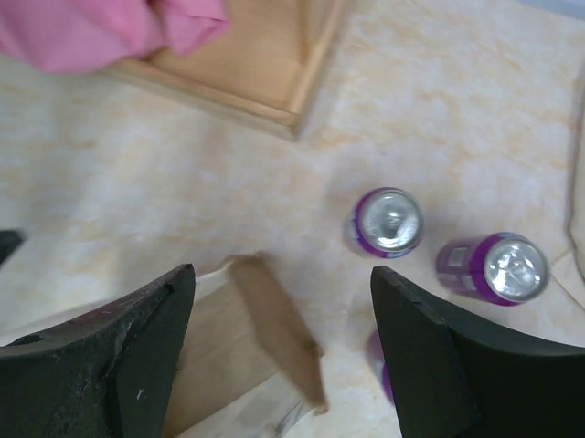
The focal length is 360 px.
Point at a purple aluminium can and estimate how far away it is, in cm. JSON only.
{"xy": [500, 268], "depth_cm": 29.9}
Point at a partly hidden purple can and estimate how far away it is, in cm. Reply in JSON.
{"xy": [375, 355], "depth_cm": 39.5}
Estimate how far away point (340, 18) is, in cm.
40.8
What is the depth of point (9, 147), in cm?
45.8
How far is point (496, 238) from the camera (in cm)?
30.8
